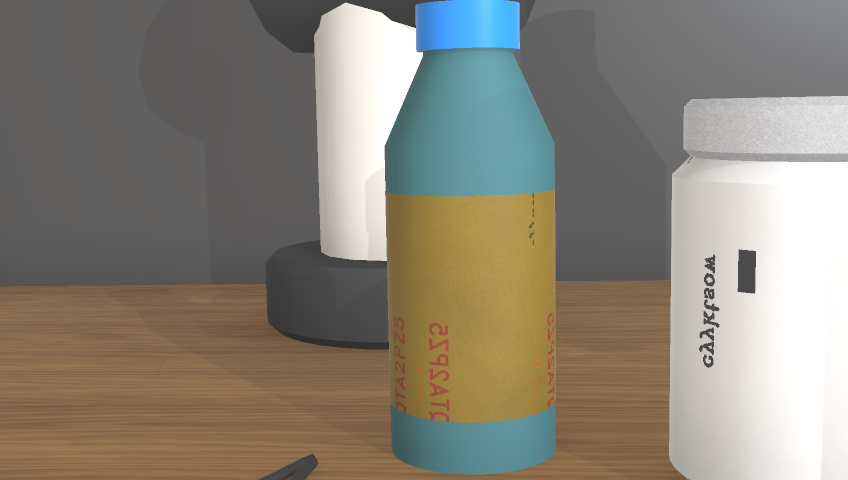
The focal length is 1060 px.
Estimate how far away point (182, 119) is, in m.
0.618
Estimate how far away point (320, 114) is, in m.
0.487
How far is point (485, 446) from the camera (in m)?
0.296
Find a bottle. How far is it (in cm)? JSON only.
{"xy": [471, 251], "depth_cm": 28.9}
